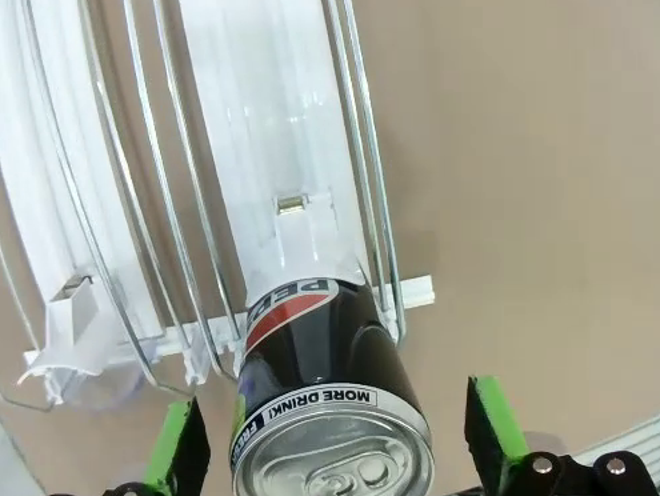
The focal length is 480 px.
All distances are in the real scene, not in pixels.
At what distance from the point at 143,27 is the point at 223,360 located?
0.603 ft

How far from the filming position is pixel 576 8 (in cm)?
22.1

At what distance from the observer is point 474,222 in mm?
256

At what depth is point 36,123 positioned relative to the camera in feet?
0.694

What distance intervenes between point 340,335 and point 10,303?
220 millimetres

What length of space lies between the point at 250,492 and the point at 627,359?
0.301 m

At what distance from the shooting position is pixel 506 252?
0.866 feet

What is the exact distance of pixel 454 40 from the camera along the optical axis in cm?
22.3

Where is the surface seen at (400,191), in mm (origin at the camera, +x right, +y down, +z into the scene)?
(36, -29, 247)

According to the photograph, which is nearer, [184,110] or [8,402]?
[184,110]

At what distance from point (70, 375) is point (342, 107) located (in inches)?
8.06

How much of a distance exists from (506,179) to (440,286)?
69 millimetres

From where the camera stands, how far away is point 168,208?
0.773 feet

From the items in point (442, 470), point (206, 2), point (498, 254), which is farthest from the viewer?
point (442, 470)

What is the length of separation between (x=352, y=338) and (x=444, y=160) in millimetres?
135

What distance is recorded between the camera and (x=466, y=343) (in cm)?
28.1

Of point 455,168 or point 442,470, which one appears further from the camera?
point 442,470

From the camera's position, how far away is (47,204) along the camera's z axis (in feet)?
0.739

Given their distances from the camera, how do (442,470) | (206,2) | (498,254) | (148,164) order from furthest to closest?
(442,470), (498,254), (148,164), (206,2)

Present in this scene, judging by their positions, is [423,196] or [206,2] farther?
[423,196]

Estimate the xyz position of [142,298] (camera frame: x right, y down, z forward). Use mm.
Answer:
(-100, 27, 243)

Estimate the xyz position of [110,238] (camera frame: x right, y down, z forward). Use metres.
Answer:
(-0.114, -0.005, 0.234)

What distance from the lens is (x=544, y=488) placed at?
84 millimetres
